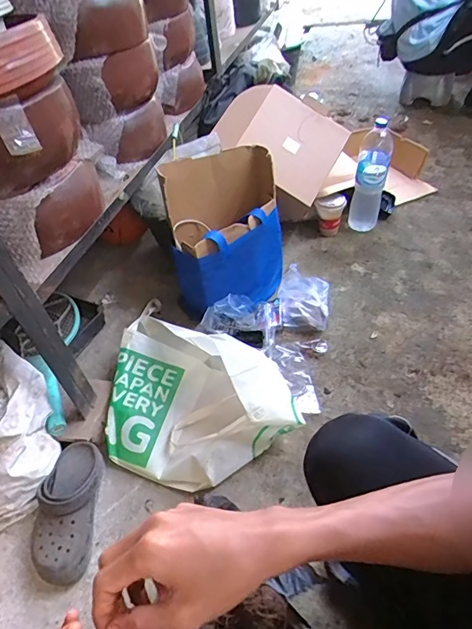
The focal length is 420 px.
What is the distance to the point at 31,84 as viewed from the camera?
2.207 feet

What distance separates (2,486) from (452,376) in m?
0.915

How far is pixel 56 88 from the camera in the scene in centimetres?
75.7

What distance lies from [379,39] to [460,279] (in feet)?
4.995

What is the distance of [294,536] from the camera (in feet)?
0.999

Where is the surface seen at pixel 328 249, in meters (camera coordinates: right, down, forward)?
(0.273, -0.192, 1.247)

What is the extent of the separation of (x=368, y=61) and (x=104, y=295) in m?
1.866

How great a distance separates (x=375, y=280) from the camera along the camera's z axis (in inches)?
45.19

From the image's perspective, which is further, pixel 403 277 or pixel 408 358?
pixel 403 277

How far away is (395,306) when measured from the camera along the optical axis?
1.071 m

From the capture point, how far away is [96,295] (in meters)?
1.276

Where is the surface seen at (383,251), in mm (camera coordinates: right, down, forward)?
(427, -182, 1225)

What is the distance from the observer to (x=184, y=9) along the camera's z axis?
4.488 ft

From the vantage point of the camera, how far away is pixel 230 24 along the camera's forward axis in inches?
78.42

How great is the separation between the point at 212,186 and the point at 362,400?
627 mm

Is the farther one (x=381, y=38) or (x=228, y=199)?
(x=381, y=38)

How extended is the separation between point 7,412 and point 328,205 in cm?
96.5

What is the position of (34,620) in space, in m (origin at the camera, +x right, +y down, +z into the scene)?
(-0.325, 0.495, 0.682)

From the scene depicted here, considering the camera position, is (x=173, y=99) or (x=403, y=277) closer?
(x=403, y=277)

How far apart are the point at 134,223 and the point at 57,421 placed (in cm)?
60.8

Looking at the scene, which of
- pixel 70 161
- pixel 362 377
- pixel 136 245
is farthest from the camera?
pixel 136 245

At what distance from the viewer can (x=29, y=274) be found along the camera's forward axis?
730 mm

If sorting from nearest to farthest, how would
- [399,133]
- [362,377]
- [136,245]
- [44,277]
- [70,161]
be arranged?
[44,277], [70,161], [362,377], [136,245], [399,133]
